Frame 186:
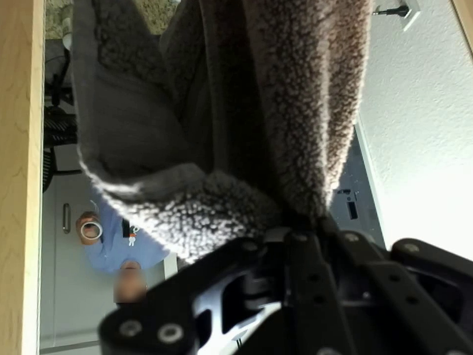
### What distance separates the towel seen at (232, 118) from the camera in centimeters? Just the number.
14.5

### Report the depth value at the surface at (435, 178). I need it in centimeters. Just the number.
102.3

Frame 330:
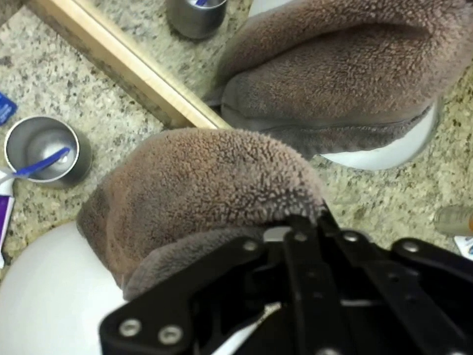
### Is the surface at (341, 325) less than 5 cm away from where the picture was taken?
Nope.

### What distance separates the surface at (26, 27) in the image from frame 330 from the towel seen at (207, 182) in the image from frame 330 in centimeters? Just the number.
55.2

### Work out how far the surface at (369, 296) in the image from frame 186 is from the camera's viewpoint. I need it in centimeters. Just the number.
9.9

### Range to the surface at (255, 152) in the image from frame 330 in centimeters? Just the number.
15.5

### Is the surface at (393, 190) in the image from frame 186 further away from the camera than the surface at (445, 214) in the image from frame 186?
Yep.

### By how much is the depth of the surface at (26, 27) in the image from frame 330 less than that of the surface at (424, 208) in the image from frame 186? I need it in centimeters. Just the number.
53.7

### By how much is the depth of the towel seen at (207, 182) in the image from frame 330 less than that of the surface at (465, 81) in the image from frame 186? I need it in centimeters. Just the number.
70.1

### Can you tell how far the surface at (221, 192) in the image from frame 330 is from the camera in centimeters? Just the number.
15.2

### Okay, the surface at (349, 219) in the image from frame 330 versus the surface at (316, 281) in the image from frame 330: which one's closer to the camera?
surface at (316, 281) in the image from frame 330

